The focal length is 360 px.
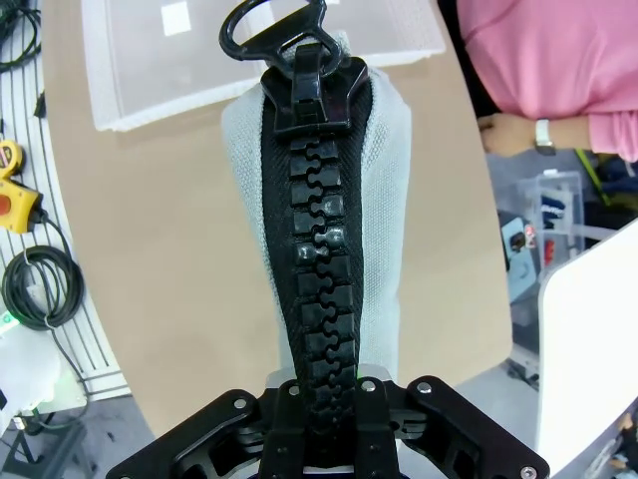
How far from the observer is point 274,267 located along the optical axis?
9.6cm

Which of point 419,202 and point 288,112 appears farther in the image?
point 419,202

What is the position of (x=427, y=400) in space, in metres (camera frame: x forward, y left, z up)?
(0.095, -0.031, -0.044)

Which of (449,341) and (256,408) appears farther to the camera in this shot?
(449,341)

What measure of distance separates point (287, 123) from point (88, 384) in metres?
0.677

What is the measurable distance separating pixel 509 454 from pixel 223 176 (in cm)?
42.0

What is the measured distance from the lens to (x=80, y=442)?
3.872 ft

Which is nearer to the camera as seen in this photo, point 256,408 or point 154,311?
point 256,408

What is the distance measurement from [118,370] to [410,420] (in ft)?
2.025

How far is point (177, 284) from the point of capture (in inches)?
17.08

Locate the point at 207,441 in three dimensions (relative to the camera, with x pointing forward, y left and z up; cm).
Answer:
(8.3, 2.9, -5.1)

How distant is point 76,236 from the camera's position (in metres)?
0.397

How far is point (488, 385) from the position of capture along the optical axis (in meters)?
1.625

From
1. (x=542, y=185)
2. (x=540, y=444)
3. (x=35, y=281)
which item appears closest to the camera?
(x=35, y=281)

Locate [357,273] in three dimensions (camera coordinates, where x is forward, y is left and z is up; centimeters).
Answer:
(9.7, -1.0, -0.7)

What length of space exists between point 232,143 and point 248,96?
0.017 metres

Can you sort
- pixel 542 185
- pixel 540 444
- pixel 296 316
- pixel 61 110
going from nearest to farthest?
pixel 296 316, pixel 61 110, pixel 540 444, pixel 542 185

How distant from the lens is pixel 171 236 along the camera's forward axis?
42.6cm

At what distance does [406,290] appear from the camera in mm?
500

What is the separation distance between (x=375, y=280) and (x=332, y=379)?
0.039 meters

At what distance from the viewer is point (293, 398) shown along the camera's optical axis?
98 mm

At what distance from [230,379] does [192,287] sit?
0.449 ft

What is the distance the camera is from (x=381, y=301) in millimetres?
124
